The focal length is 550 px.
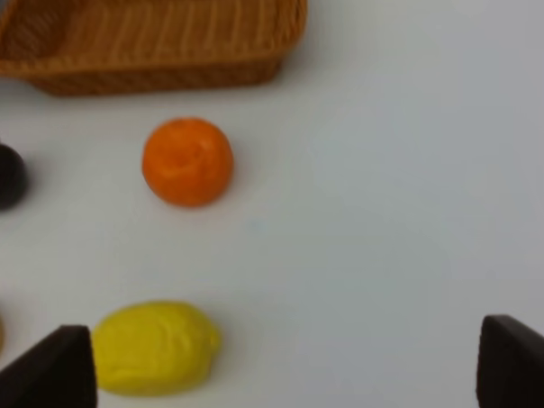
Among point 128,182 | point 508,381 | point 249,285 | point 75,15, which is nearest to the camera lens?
point 508,381

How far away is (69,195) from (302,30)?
23.7cm

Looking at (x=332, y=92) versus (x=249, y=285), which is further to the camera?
(x=332, y=92)

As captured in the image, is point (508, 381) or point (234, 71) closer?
point (508, 381)

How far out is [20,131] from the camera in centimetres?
51.1

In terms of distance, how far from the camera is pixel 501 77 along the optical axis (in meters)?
0.484

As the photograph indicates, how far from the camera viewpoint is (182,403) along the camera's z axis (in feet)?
1.166

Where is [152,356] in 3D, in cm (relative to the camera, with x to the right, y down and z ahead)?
(-6.9, 8.8, 31.8)

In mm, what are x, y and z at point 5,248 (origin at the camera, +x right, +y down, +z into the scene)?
(-210, 35, 437)

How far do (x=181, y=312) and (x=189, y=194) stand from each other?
10.8 cm

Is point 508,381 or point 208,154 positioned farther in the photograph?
point 208,154

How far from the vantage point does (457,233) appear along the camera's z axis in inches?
15.80

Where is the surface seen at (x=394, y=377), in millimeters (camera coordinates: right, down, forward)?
(77, 110, 350)

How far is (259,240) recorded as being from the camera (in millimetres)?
416

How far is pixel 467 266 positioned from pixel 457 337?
5.3 cm

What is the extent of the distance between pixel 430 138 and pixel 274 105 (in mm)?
139

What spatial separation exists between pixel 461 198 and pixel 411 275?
0.253 ft

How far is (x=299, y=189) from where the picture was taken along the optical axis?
43.9cm

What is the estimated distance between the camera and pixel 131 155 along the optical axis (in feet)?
1.573

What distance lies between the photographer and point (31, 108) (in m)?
0.527

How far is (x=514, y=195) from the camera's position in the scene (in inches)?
16.29

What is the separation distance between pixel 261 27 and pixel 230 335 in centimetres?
32.6

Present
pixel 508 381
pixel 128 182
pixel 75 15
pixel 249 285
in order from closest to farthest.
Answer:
pixel 508 381, pixel 249 285, pixel 128 182, pixel 75 15
